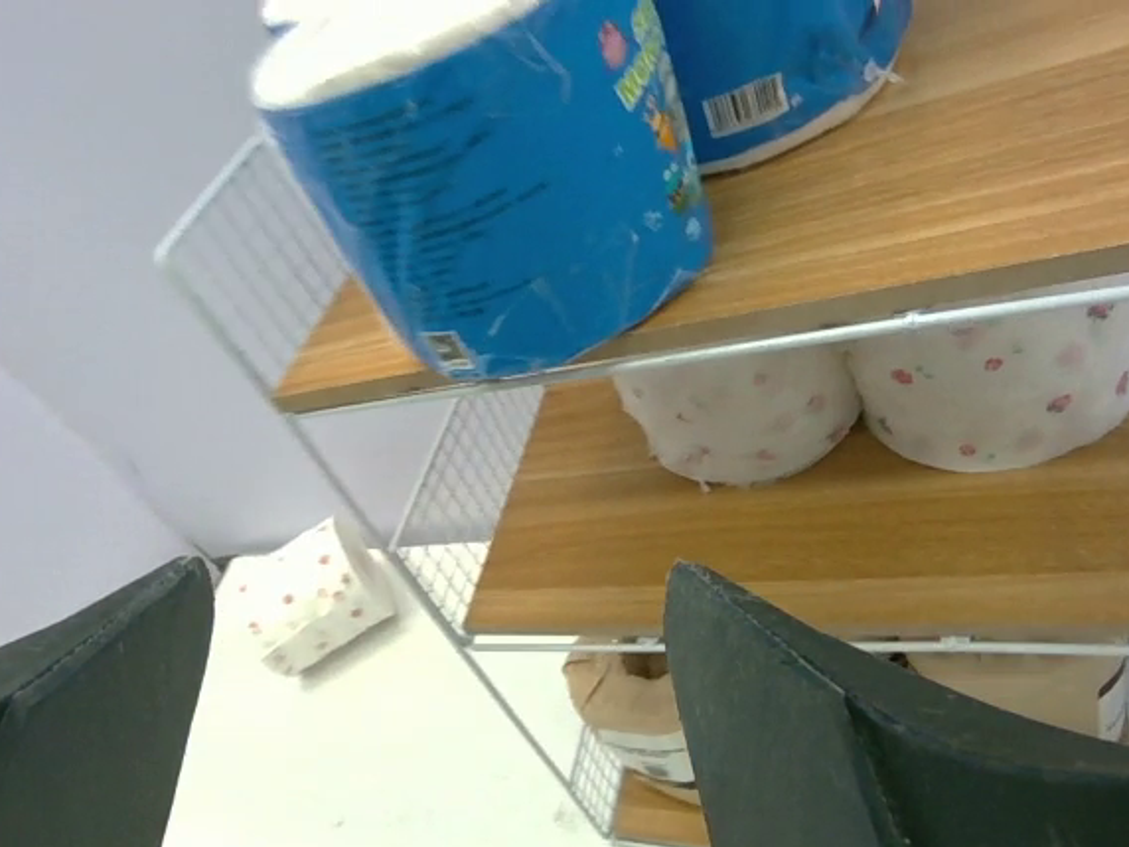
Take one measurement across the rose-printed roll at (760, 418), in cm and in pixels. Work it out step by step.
Real span ≈ 9.6 cm
Edge pixels: (645, 434), (858, 405)
Span in the image = √((858 − 645)² + (434 − 405)²) = 215 px
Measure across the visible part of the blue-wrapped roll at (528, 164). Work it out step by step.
Real span ≈ 10.4 cm
Edge pixels: (324, 218), (683, 123)
Span in the image = √((683 − 324)² + (218 − 123)²) = 371 px
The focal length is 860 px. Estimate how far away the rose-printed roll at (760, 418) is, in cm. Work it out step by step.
Distance from the camera = focal length × real span ÷ span in the image = 860 × 9.6 ÷ 215 = 38.4 cm
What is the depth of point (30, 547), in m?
0.850
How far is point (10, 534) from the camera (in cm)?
83.3
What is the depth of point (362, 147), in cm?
21.6
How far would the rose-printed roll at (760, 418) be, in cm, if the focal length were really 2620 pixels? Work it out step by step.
Distance from the camera = focal length × real span ÷ span in the image = 2620 × 9.6 ÷ 215 = 117.0 cm
